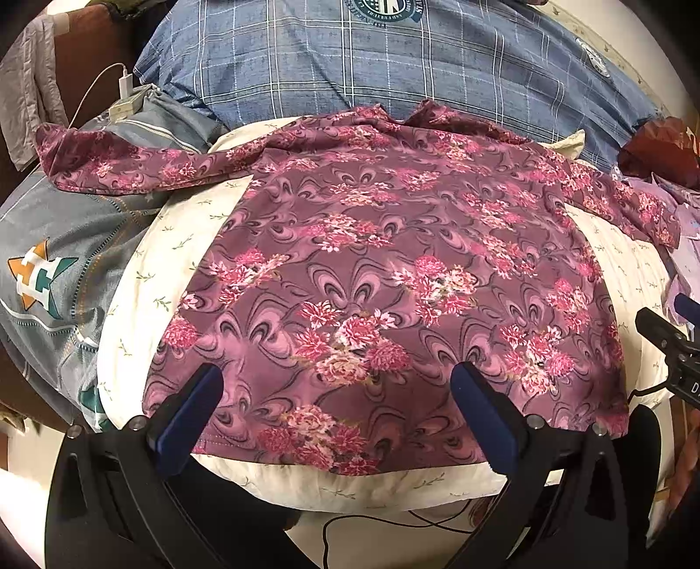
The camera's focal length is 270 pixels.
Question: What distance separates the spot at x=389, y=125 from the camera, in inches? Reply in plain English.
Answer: Seen from the camera, the spot at x=389, y=125 lies at a depth of 13.0 in.

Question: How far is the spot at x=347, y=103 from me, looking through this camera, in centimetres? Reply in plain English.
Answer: Measured from the camera, the spot at x=347, y=103 is 40.0 cm away.

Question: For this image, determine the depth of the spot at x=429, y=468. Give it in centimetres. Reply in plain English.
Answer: Relative to the camera, the spot at x=429, y=468 sits at a depth of 13.2 cm.

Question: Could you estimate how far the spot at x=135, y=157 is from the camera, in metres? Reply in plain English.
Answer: The range from the camera to the spot at x=135, y=157 is 0.267 m.

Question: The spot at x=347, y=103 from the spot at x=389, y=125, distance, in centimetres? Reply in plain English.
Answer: The segment joining the spot at x=347, y=103 and the spot at x=389, y=125 has a length of 13.3 cm.

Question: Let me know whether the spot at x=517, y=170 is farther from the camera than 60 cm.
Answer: no

